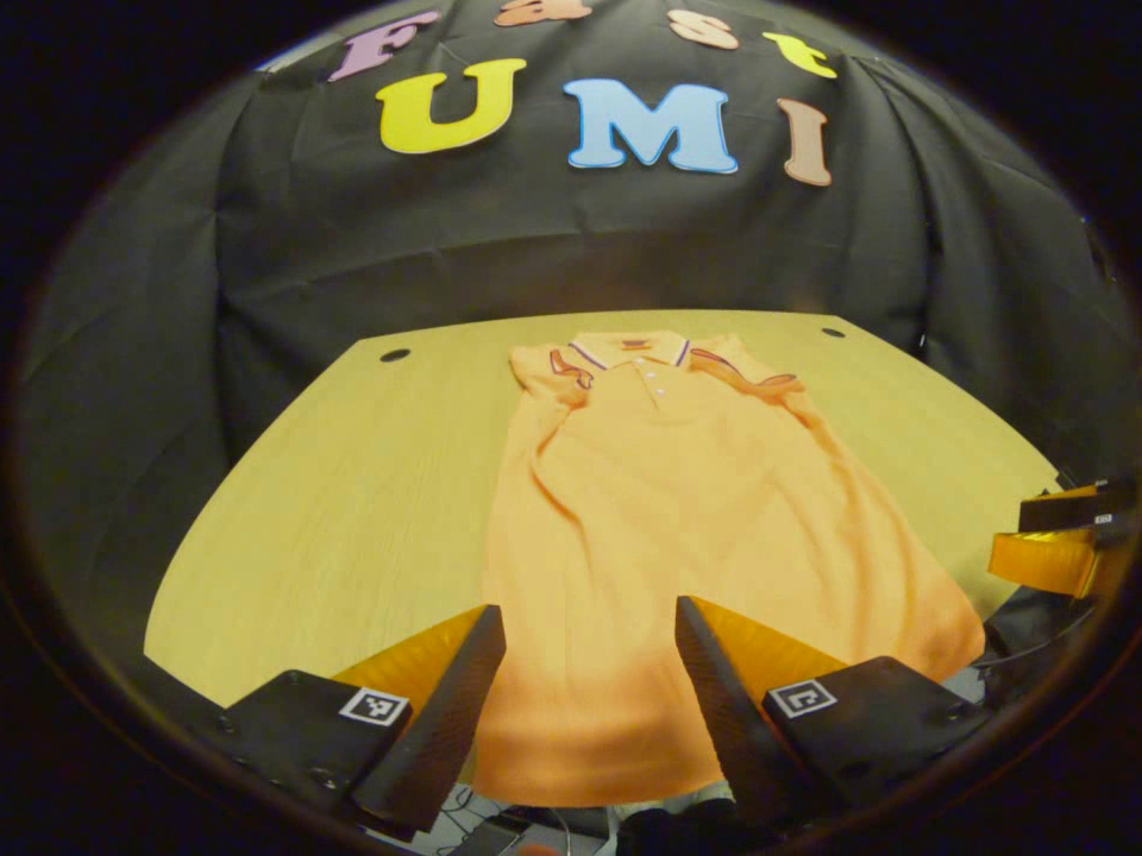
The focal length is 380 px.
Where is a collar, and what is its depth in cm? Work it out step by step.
Location: (660, 346)
Edge pixels: (576, 351), (688, 348)
Size in pixels = √((688 - 576)² + (351 - 348)²) = 112 px
Physical size ≈ 17.0 cm
Distance from the camera = focal length · physical size / size in pixels = 380 · 17.0 / 112 = 57.7 cm
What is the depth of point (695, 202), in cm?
64.4
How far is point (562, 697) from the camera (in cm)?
15.7
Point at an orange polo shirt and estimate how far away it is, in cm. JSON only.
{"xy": [686, 489], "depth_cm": 29.4}
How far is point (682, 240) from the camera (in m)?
0.701
